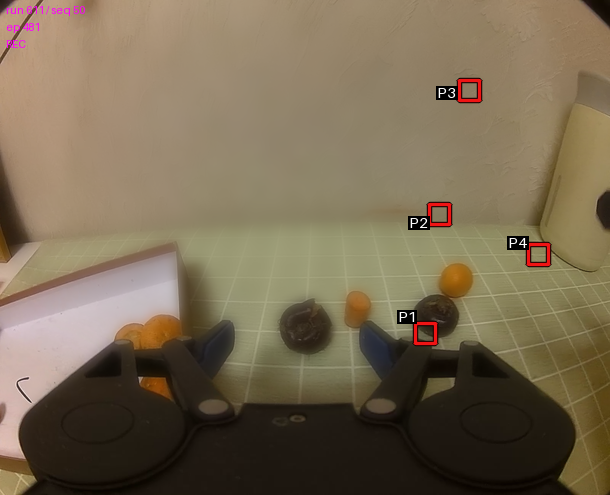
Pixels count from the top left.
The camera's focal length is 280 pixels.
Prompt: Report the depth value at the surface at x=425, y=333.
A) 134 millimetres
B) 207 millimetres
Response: B) 207 millimetres

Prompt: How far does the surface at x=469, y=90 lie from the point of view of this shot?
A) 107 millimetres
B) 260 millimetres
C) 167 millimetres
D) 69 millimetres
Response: B) 260 millimetres

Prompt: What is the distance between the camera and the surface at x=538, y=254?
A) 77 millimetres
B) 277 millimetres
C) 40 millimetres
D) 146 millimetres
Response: B) 277 millimetres

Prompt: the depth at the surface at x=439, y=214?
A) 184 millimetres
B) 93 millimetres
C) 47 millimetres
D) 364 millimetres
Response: D) 364 millimetres

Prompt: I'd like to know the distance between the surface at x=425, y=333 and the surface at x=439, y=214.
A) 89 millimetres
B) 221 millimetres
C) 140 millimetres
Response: B) 221 millimetres

